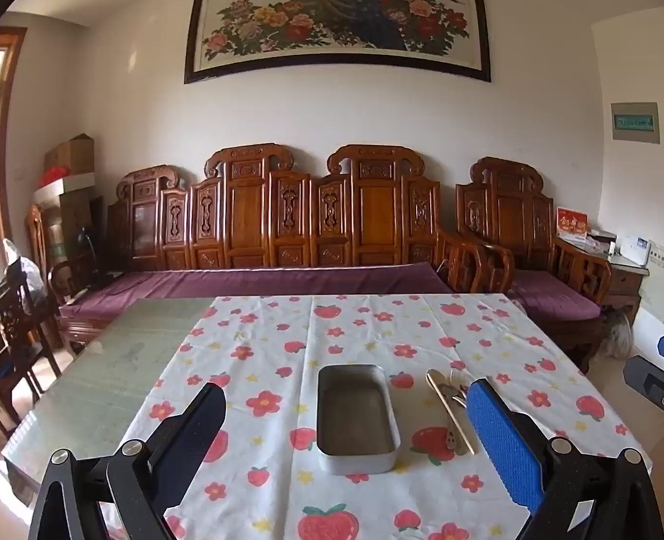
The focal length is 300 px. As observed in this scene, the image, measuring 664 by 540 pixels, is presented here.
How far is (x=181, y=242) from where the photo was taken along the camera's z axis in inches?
63.57

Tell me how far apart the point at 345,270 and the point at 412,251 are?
0.391 meters

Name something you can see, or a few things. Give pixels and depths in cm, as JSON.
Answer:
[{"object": "empty rectangular metal tin", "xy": [357, 417], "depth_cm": 47.9}]

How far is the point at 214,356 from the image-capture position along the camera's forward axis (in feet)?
2.165

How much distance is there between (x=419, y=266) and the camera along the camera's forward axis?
1.530 m

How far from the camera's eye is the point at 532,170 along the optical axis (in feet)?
4.831

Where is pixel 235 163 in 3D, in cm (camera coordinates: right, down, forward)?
(-54.3, -60.4, 155.0)

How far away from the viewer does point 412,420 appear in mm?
467

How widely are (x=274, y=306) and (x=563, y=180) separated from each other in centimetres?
196.6

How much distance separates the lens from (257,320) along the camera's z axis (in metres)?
0.823

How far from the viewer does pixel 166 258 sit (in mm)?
1624

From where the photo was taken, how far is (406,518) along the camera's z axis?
0.286 m

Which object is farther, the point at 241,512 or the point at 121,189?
the point at 121,189

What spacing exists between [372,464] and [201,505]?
0.264 m

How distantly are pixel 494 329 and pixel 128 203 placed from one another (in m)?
2.089

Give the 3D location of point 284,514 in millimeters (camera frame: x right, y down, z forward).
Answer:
(-69, 326, 299)

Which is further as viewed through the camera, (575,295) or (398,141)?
(398,141)

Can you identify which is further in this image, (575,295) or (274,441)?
(575,295)
